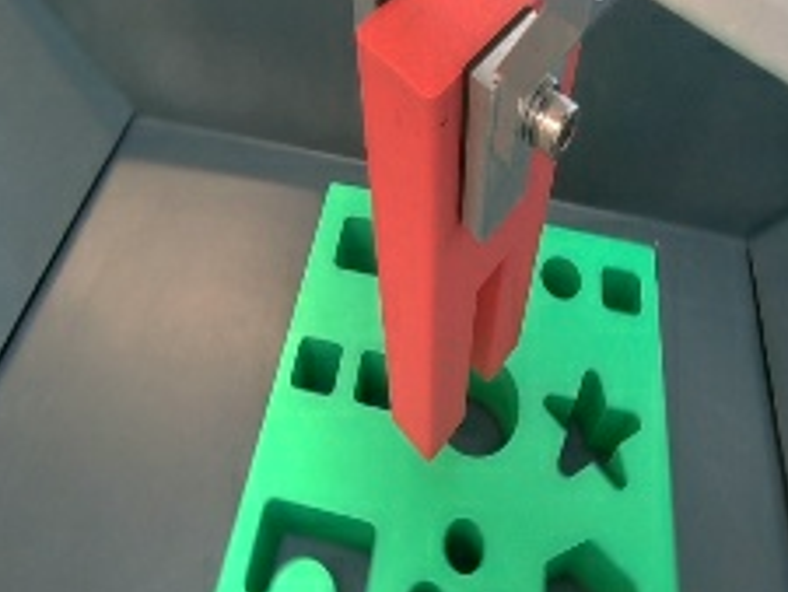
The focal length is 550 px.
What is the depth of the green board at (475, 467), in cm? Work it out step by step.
True size ≈ 22.5 cm
Edge pixels: (264, 426), (670, 505)
Apparent size = sqrt((670 - 264)^2 + (505 - 426)^2) = 414 px
Depth = focal length * true size / apparent size = 550 * 22.5 / 414 = 29.9 cm
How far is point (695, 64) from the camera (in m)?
0.379
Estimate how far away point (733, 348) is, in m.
0.394
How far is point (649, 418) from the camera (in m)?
0.314
